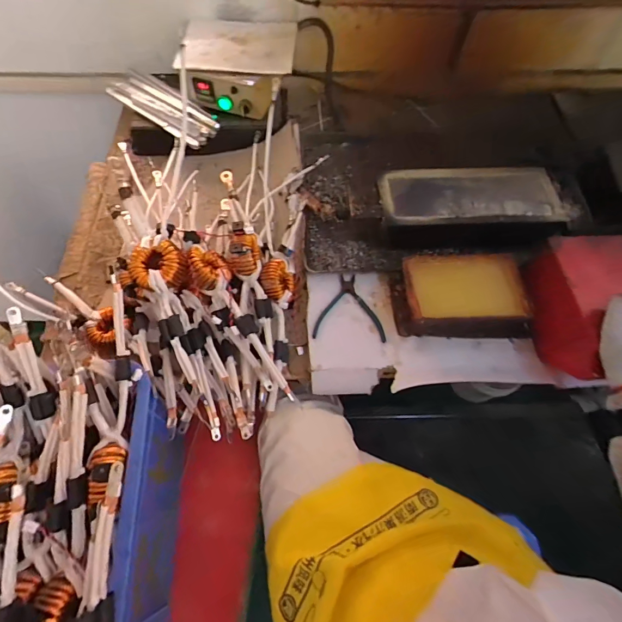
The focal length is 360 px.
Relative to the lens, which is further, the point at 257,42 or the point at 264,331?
the point at 257,42

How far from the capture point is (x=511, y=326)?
0.634 m

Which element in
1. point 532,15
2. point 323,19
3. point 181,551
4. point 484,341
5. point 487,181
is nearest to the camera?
point 181,551

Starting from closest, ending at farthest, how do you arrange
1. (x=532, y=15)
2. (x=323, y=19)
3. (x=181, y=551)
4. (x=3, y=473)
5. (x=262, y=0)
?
(x=3, y=473), (x=181, y=551), (x=262, y=0), (x=323, y=19), (x=532, y=15)

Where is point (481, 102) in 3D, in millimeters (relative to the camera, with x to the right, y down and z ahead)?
(495, -606, 1056)

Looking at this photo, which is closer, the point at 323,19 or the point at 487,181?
the point at 487,181

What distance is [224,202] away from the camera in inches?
29.21

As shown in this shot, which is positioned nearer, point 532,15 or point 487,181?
point 487,181

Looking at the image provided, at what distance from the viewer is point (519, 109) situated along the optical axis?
0.933m

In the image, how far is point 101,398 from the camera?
18.73 inches

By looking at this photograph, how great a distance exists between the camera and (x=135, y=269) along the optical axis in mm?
534

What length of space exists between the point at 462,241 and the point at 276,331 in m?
0.408

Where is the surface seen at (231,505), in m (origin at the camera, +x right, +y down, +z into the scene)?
(-0.129, 0.314, 0.588)

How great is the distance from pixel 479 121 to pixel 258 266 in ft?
2.866

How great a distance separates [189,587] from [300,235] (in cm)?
61.2

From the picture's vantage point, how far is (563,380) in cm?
57.9

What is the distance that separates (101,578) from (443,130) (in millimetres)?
1373

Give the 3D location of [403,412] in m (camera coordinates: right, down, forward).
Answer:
(0.345, 0.380, 1.361)

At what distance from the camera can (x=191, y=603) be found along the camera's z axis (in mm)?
538

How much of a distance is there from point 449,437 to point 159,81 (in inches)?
55.66

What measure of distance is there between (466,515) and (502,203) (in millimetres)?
560

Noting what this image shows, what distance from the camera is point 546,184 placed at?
0.708 m

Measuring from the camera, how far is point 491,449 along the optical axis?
1.216 metres
